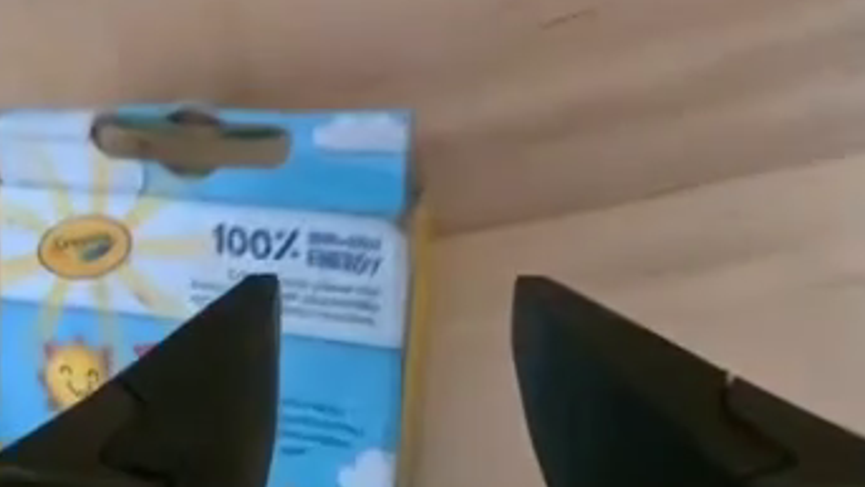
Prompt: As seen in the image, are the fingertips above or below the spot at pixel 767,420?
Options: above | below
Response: above

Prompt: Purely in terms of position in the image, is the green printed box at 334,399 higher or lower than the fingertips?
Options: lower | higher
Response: lower

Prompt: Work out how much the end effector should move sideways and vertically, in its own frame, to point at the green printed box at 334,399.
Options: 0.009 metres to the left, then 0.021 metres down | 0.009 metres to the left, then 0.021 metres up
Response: 0.009 metres to the left, then 0.021 metres down

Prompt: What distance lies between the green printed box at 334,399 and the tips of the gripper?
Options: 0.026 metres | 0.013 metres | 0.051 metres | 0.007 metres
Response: 0.026 metres

